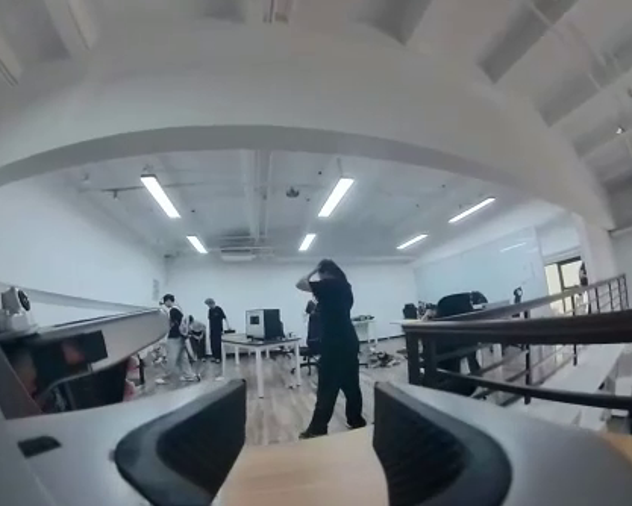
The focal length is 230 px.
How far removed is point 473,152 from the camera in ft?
5.22

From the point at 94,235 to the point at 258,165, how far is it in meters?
2.94

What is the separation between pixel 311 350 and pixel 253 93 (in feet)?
13.49

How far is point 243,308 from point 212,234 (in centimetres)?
195.7

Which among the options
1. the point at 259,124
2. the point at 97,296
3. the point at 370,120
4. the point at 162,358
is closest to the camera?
the point at 259,124

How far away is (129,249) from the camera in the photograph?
3772mm

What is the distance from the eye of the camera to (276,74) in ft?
4.16

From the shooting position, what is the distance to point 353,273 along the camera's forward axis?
569.6 centimetres

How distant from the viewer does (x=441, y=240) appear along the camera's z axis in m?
5.38

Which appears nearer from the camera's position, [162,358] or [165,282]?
[162,358]

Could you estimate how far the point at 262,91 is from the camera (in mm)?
1214

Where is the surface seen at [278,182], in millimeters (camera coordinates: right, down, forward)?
(-673, -1279, 4008)

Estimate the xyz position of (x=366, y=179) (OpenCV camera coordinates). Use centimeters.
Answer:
(94.1, -138.8, 418.8)

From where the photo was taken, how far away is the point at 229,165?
328.8 centimetres

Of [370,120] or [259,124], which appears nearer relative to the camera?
[259,124]

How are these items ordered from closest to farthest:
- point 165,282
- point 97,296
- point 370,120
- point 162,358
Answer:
point 370,120 < point 97,296 < point 162,358 < point 165,282

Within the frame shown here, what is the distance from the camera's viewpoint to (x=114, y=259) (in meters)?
3.29

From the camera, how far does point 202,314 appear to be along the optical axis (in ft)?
16.00

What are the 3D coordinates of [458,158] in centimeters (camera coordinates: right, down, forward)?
(109.0, -73.8, 155.3)

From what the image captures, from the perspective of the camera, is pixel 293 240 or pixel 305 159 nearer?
pixel 305 159

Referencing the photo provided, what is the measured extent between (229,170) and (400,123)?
2.80 meters

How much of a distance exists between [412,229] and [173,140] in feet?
19.47

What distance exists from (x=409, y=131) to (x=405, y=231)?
4.96 m
